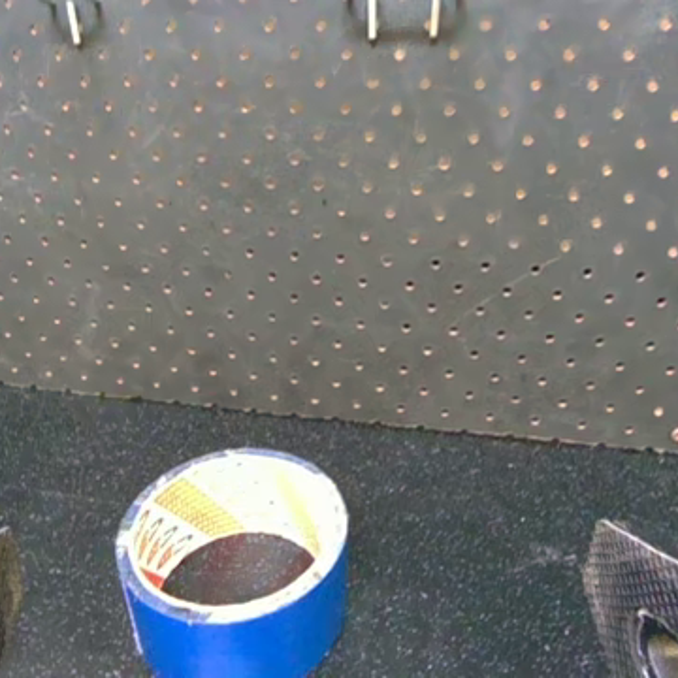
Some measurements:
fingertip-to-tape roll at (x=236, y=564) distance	20.0 cm
